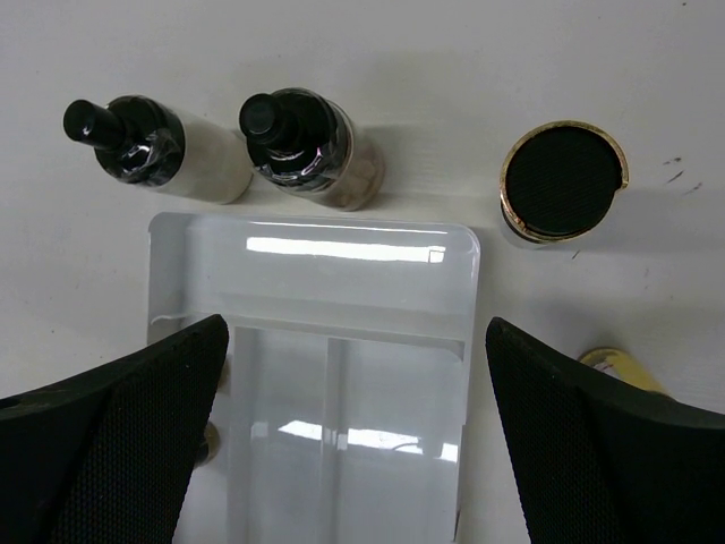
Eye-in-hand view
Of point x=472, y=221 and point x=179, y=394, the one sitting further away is point x=472, y=221.
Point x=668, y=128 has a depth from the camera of 30 centimeters.
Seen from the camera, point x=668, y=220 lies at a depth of 30 centimeters.
